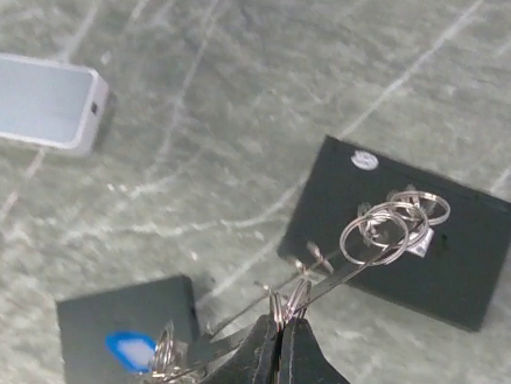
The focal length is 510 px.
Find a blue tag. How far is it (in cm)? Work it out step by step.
Location: (130, 344)
Edge pixels: (106, 345), (151, 356)
Size in the image = sqrt((151 - 106)^2 + (356 - 345)^2) = 46 px
Actual size ≈ 3.5 cm
Depth = focal length * actual size / size in the image = 510 * 3.5 / 46 = 38.8 cm
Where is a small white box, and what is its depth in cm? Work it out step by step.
Location: (36, 99)
Edge pixels: (26, 141), (44, 60)
Size in the image = sqrt((44 - 26)^2 + (141 - 60)^2) = 83 px
Actual size ≈ 7.0 cm
Depth = focal length * actual size / size in the image = 510 * 7.0 / 83 = 43.0 cm
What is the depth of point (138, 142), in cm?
42.5
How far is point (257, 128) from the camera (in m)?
0.421
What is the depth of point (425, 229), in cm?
37.3
